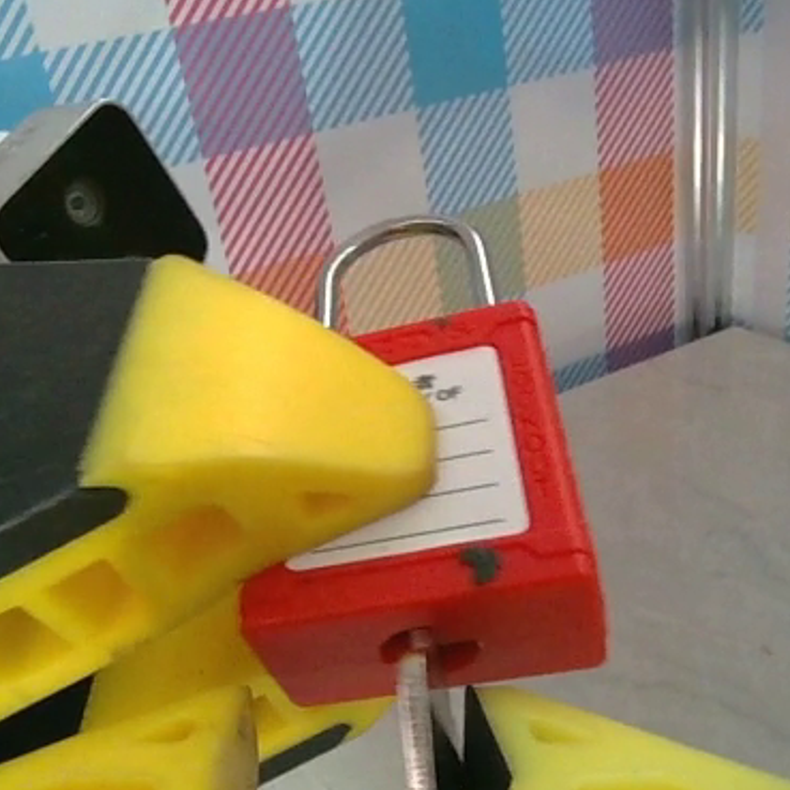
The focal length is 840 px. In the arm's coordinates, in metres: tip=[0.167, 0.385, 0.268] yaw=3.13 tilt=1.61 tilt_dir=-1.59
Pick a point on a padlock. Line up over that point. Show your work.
Padlock: at (482, 570)
Spot straight below the gripper: (360, 731)
Offset right in the image ~ 0.015 m
Offset up in the image ~ 0.002 m
Image right, in the arm's axes = (cos(yaw), sin(yaw)) = (cos(3.13), sin(3.13)) = (-1.000, 0.012)
Image up, in the arm's axes = (-sin(yaw), cos(yaw)) = (-0.012, -1.000)
Move = offset right * image right + offset up * image up = 0.015 * (-1.000, 0.012) + 0.002 * (-0.012, -1.000) = (-0.015, -0.002) m
New position = tip + move = (0.167, 0.385) + (-0.015, -0.002) = (0.152, 0.383) m
Length of the move = sqrt((-0.015)**2 + (-0.002)**2) = 0.015 m
Lined up to begin with (within 0.02 m)? 0.015 < 0.02, so yes
